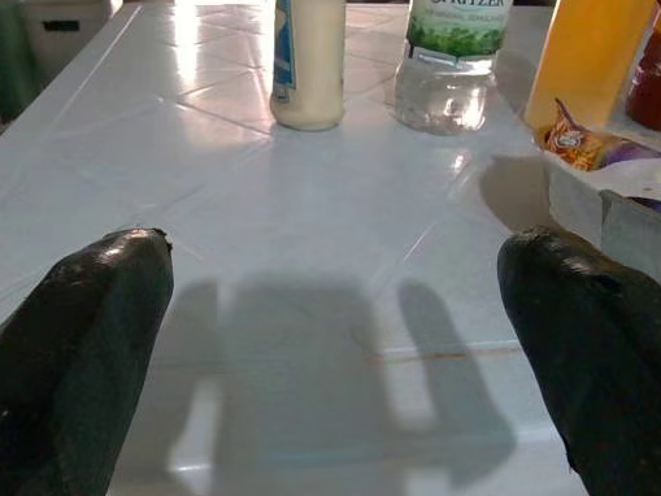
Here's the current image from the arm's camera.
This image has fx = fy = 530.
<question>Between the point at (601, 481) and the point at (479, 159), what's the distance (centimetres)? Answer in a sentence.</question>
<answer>The Euclidean distance from the point at (601, 481) to the point at (479, 159) measures 26.7 centimetres.</answer>
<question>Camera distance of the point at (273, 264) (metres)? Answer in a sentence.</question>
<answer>The camera is separated from the point at (273, 264) by 0.216 metres.</answer>
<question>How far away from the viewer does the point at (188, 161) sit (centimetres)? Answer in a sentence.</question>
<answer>The point at (188, 161) has a depth from the camera of 29.9 centimetres.</answer>
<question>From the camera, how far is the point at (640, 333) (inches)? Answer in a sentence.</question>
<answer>The estimated depth of the point at (640, 333) from the camera is 2.6 inches.</answer>
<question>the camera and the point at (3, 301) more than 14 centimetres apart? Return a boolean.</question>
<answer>true</answer>
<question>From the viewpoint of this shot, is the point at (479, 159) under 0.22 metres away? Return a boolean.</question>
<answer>false</answer>
